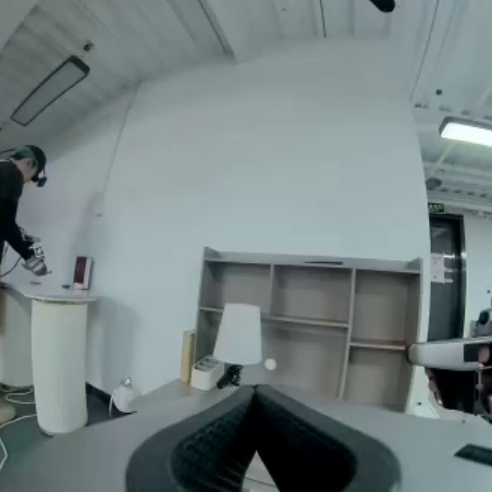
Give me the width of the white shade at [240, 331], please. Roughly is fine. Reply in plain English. Somewhere near 5 inches.
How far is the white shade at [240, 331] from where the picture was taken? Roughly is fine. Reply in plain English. About 27 inches.
